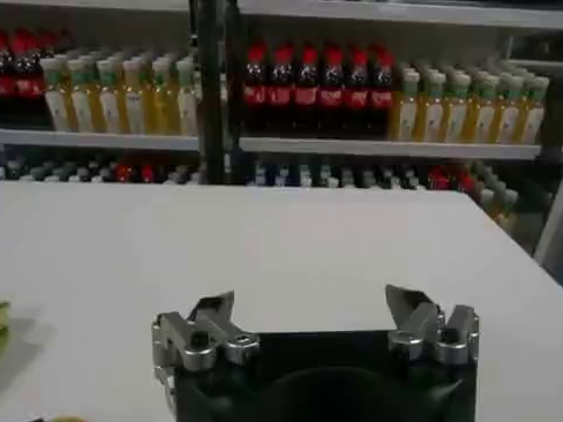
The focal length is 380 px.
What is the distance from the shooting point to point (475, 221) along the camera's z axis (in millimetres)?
546

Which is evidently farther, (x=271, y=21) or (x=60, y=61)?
(x=271, y=21)

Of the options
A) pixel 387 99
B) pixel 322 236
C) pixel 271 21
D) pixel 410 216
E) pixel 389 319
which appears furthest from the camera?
pixel 271 21

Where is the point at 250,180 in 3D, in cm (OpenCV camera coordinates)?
(-9.7, -9.8, 125.4)

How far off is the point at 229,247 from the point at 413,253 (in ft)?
0.753

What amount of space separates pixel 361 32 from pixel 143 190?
0.988 m

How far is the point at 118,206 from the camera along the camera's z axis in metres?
0.566

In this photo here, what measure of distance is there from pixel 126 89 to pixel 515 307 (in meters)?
1.076

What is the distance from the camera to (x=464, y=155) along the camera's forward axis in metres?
1.101

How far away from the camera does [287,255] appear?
46.0 centimetres

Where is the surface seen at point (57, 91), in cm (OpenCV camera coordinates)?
(-61.9, -32.9, 109.1)

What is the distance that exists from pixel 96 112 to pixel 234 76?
418 millimetres

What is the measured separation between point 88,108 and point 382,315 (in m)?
1.054

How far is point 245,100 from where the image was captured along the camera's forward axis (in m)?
1.083

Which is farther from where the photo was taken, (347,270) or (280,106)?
(280,106)

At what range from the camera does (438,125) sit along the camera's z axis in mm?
1090

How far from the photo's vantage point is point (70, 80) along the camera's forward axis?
109.8 centimetres

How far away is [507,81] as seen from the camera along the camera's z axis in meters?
1.039

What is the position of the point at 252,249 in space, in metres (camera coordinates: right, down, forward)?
(-0.035, 0.047, 0.469)

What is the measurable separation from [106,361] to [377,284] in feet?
0.883

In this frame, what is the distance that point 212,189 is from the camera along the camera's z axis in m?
0.628

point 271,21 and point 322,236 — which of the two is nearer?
point 322,236

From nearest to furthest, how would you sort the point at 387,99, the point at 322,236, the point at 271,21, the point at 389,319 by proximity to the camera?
1. the point at 389,319
2. the point at 322,236
3. the point at 387,99
4. the point at 271,21
